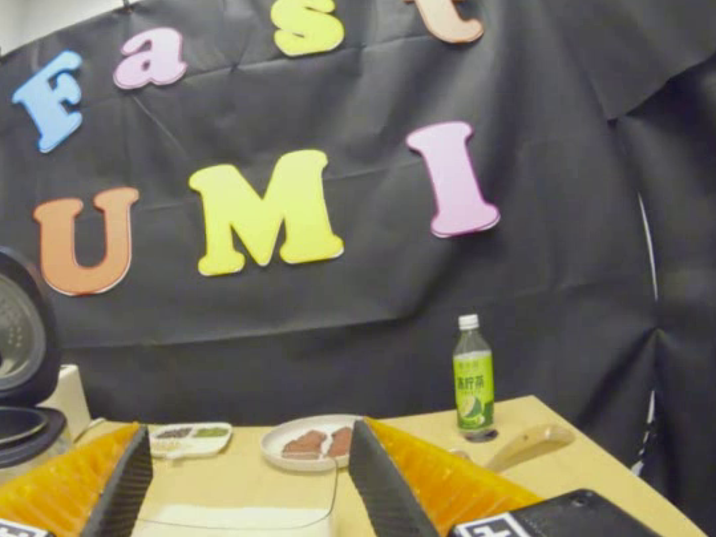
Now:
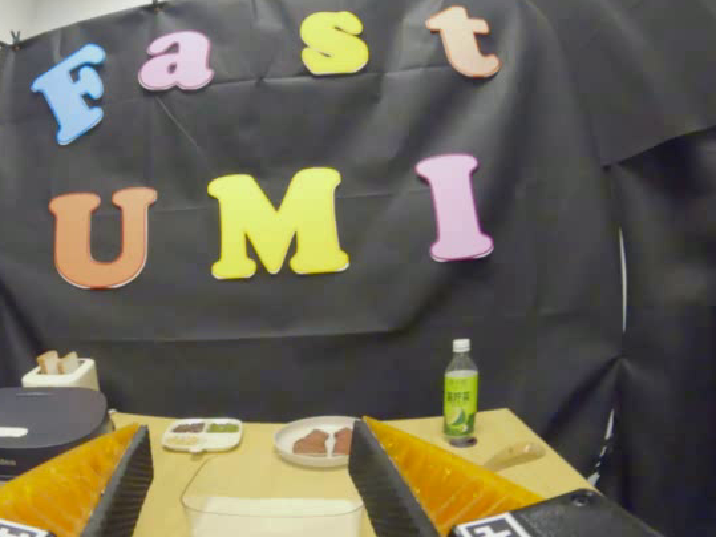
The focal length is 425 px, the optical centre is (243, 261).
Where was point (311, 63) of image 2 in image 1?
[285, 45]
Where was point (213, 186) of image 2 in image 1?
[194, 179]
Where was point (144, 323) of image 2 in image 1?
[133, 327]
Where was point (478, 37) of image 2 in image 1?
[456, 4]
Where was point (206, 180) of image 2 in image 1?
[187, 173]
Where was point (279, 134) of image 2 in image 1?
[259, 120]
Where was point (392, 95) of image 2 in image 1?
[373, 69]
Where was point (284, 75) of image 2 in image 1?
[259, 59]
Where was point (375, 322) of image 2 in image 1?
[377, 310]
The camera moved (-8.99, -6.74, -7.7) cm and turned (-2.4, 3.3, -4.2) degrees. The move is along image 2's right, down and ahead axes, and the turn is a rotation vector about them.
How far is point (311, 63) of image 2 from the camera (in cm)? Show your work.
Same point in image 1: (285, 45)
Lens distortion: too large to triangulate
Estimated depth ≈ 113.0 cm
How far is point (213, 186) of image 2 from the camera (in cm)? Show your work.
Same point in image 1: (194, 179)
Lens distortion: too large to triangulate
Estimated depth ≈ 116.4 cm
